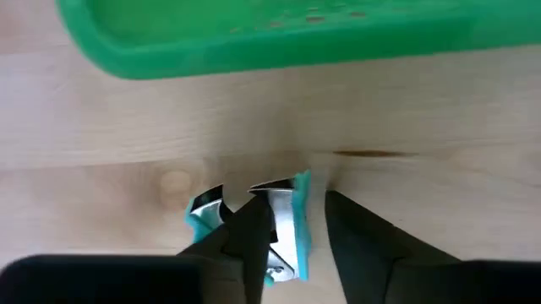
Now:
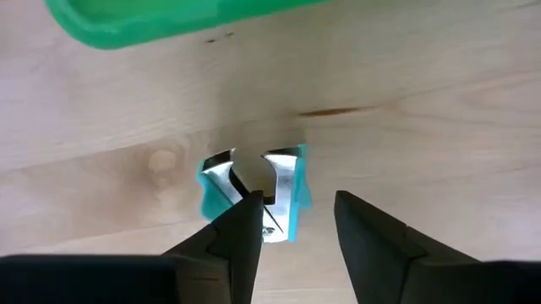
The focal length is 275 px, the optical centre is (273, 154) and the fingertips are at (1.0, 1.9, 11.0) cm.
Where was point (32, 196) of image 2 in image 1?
[32, 199]
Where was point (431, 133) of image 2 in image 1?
[487, 190]
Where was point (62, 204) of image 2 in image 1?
[63, 211]
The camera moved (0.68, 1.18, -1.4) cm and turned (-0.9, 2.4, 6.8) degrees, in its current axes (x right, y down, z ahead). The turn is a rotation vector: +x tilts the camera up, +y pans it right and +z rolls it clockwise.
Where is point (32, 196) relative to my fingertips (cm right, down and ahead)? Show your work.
Same point in image 1: (32, 199)
Lens distortion: small
Corrected for the turn = (32, 199) rotated by (0.9, -2.4, -6.8) degrees = (19, 226)
Parallax in y = 226 − 196 = 30 px
Pixels from centre = 226 − 154 = 72 px
Depth = (focal length × move down − pixels from centre × move ahead) ÷ parallax = (275 × 1.18 − 72 × (-1.4)) ÷ 30 = (324.5 − (-100.8)) ÷ 30 = 425.3 ÷ 30 = 14.2 cm
Right of the camera ≈ -12.6 cm
Down from the camera ≈ 2.2 cm
Offset = (right, down, depth) − fingertips = (-12.6, 2.2, 14.2) − (1.0, 1.9, 11.0) = (-13.6, 0.3, 3.2) cm
Would the fingertips close on that exact spot? no
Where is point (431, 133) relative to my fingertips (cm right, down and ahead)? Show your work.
Same point in image 1: (487, 190)
Lens distortion: small
Corrected for the turn = (487, 190) rotated by (0.9, -2.4, -6.8) degrees = (471, 161)
Parallax in x = 471 − 431 = 40 px
Pixels from centre = 471 − 273 = 198 px
Depth = (focal length × move right − pixels from centre × move ahead) ÷ parallax = (275 × 0.68 − 198 × (-1.4)) ÷ 40 = (187 − (-277.2)) ÷ 40 = 464.2 ÷ 40 = 11.6 cm
Right of the camera = (x − centre x) × depth ÷ focal length = (431 − 273) × 11.6 ÷ 275 = 6.7 cm
Down from the camera = (y − centre y) × depth ÷ focal length = (133 − 154) × 11.6 ÷ 275 = -0.9 cm
Offset = (right, down, depth) − fingertips = (6.7, -0.9, 11.6) − (1.0, 1.9, 11.0) = (5.7, -2.8, 0.6) cm
Would the fingertips close on that exact spot? no
